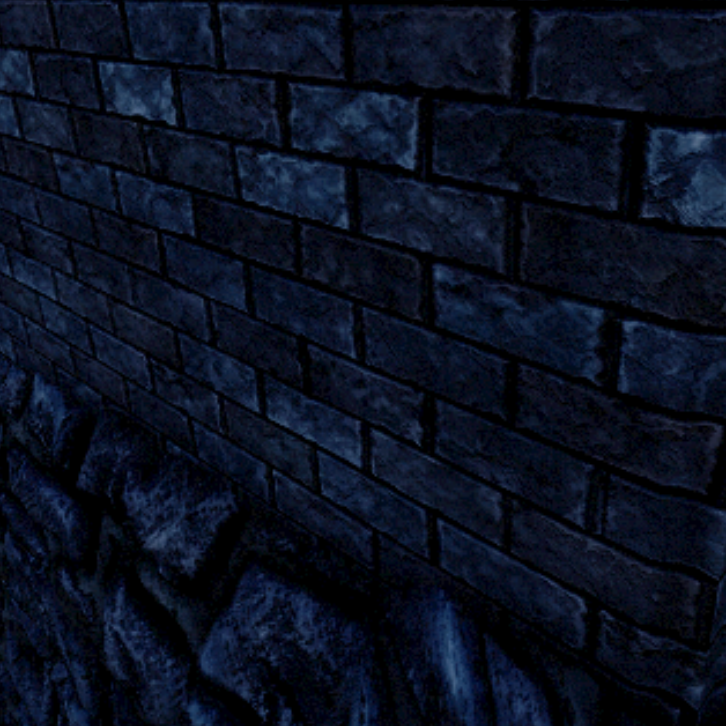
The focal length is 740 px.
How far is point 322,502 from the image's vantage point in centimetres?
245

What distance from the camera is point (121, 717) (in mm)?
3554

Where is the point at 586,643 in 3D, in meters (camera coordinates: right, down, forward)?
(0.51, 0.63, 1.95)

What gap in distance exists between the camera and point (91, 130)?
2.39m

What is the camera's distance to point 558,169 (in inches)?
54.6

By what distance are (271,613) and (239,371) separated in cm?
81

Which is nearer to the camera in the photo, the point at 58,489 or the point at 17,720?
the point at 58,489

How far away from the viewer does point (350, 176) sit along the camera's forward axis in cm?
173

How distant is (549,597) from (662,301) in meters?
0.88

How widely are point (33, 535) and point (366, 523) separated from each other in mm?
2345

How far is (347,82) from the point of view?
1.60 meters

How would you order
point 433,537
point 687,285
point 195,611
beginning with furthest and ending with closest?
point 195,611, point 433,537, point 687,285

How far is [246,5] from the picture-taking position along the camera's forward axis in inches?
66.1

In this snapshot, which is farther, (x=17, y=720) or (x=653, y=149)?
(x=17, y=720)

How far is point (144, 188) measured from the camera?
2.33 metres

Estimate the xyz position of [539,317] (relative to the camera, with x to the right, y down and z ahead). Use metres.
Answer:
(0.36, -0.11, 1.58)

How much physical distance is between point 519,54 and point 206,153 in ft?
3.40

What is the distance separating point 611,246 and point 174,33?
130cm

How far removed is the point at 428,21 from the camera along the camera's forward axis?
1.40m

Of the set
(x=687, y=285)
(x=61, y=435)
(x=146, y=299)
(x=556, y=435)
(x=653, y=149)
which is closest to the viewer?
(x=653, y=149)

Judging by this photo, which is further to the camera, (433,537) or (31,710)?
(31,710)

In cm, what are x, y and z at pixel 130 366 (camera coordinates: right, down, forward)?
(-94, 0, 295)

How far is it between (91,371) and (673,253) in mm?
2585
